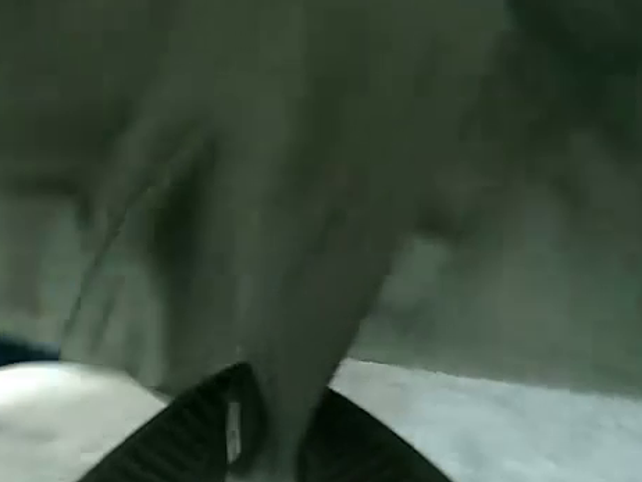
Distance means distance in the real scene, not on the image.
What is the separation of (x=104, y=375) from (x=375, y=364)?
9.0 cm

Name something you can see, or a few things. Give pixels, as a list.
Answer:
- dark shirt (277, 150)

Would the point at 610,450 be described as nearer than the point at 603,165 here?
No

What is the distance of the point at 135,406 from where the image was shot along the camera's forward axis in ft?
0.646

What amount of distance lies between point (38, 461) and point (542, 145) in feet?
0.590

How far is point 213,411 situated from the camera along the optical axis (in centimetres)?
11.5

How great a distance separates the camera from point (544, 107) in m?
0.192

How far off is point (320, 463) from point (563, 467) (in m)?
0.158

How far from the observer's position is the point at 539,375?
0.210m

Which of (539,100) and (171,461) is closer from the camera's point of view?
(171,461)

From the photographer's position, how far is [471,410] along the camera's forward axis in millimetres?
221

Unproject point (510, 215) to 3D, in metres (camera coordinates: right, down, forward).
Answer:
(0.059, -0.008, 0.197)

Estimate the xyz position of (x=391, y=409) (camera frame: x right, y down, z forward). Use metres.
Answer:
(0.025, 0.060, 0.222)

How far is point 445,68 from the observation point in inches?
6.86

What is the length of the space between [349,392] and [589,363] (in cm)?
8.1

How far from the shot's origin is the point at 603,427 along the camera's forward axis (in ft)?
0.728

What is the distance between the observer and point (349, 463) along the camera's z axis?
0.103 metres
